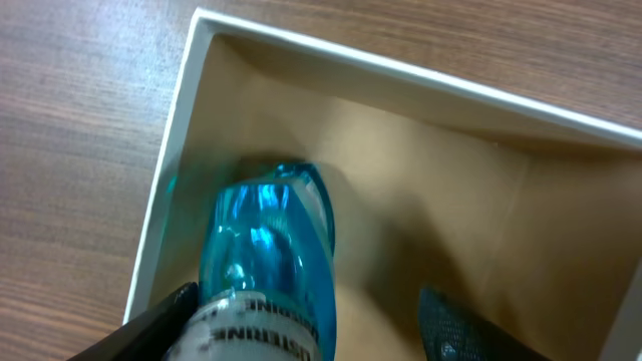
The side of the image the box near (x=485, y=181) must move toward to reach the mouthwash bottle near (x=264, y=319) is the left.
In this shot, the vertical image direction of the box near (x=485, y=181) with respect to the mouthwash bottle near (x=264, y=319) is up.
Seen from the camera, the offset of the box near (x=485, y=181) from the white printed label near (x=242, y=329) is 13 centimeters to the right, 3 centimeters up and 14 centimeters forward.
